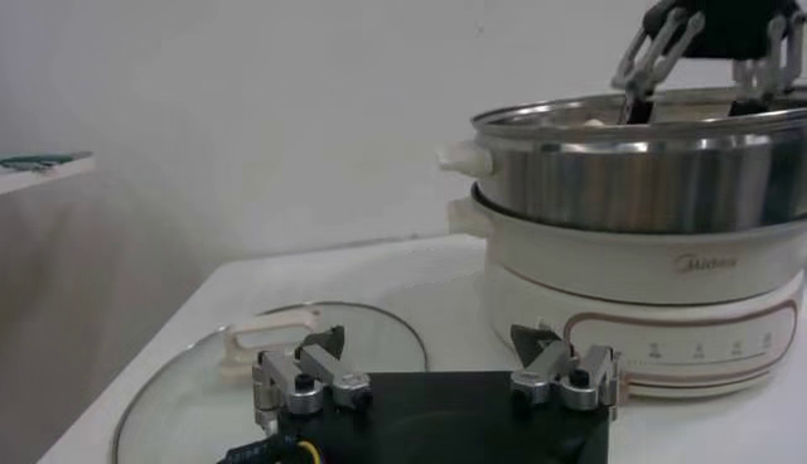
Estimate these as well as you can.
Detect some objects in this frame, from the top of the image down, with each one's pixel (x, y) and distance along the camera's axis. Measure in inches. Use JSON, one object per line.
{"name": "green object", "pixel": [18, 163], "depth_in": 18.3}
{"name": "stainless steel steamer pot", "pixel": [695, 169], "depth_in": 10.2}
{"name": "white electric cooker", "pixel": [675, 242], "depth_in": 10.8}
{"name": "glass pot lid", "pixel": [198, 406], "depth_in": 15.1}

